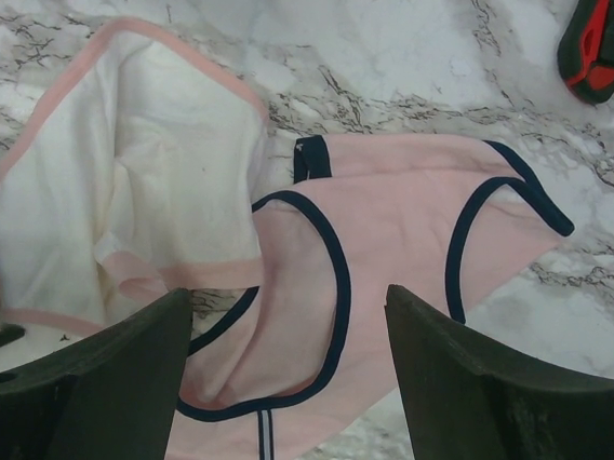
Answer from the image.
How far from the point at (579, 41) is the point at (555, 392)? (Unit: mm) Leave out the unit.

276

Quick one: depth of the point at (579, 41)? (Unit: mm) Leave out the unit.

252

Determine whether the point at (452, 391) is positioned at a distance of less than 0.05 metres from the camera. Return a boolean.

false

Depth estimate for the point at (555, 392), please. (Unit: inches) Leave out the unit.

1.9

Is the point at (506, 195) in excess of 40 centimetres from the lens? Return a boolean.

false

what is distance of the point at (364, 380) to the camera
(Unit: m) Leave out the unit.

0.253

